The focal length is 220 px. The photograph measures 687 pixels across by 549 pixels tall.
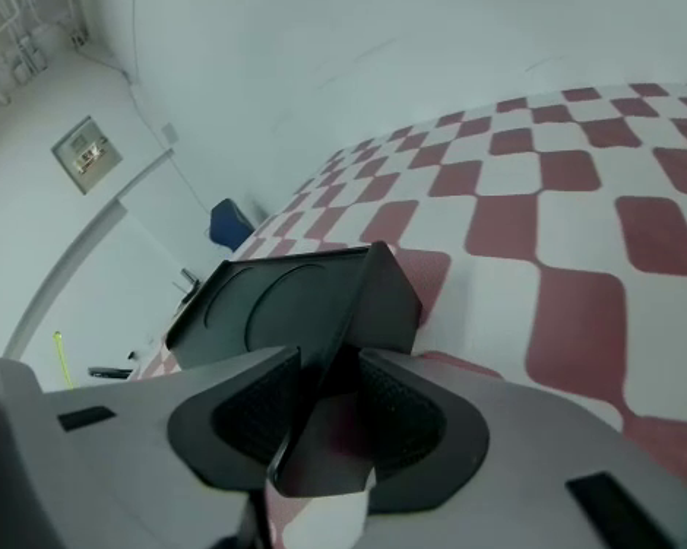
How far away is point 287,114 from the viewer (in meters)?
0.681

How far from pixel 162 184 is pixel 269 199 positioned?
117.8 cm

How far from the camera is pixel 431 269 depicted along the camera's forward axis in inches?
7.90

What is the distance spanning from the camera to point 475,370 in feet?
0.430

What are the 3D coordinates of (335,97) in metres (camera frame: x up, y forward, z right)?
(0.525, 0.530, -0.018)

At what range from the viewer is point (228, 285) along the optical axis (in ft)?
0.718

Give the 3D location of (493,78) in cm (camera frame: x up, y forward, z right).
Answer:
(38.3, 29.5, 31.6)

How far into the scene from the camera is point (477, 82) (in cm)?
32.2

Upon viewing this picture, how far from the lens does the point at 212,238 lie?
163.7cm

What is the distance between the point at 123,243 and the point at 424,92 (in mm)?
2355

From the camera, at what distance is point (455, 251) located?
197 mm

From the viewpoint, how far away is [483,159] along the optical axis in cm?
25.3

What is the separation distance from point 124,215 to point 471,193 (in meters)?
2.364

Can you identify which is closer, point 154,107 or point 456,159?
point 456,159

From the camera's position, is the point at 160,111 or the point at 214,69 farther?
the point at 160,111

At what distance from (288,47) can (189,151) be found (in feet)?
4.987

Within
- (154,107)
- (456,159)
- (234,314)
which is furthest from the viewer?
(154,107)

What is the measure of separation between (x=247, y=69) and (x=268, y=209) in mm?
984

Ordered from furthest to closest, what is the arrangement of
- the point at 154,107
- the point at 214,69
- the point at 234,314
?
the point at 154,107, the point at 214,69, the point at 234,314

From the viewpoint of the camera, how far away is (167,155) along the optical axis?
1455mm

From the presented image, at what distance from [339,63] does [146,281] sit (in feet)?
7.338

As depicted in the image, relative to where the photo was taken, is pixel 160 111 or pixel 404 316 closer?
pixel 404 316

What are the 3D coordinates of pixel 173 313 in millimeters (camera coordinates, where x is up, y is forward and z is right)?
(-423, 1804, -1624)
